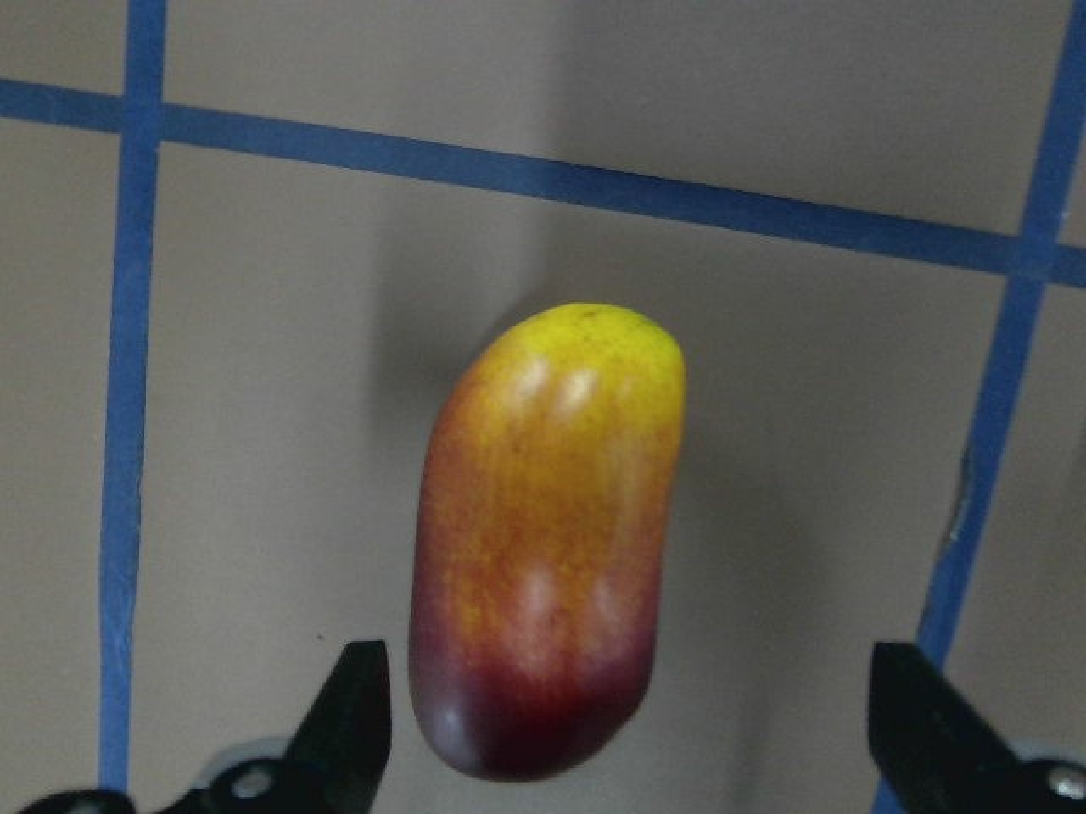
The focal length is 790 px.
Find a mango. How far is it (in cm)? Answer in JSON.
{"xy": [552, 453], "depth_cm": 16.7}
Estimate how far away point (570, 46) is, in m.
0.19
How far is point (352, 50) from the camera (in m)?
0.19
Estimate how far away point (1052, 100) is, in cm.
18.8
